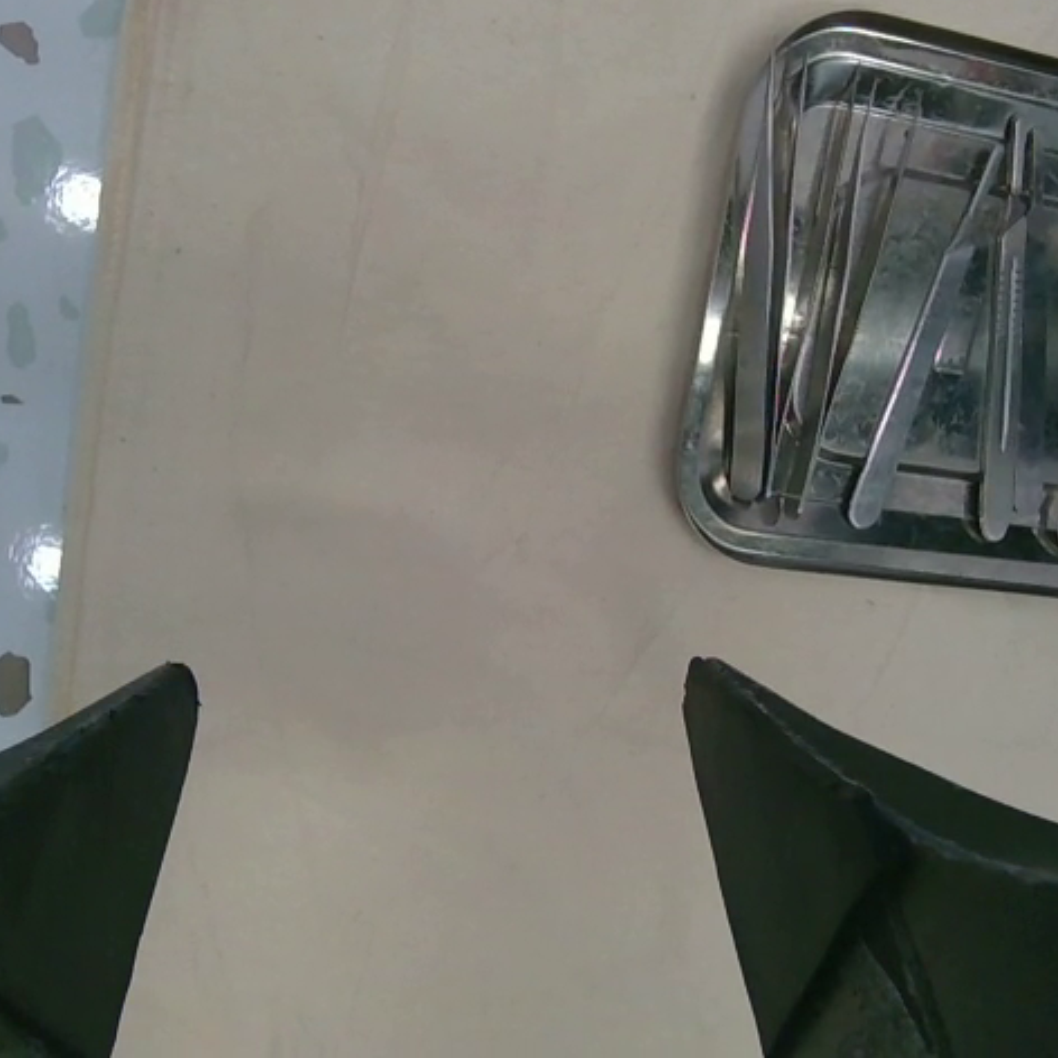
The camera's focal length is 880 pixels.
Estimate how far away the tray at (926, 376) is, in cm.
27.4
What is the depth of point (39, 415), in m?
0.247
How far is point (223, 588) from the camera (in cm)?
26.7
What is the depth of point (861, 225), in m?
0.270
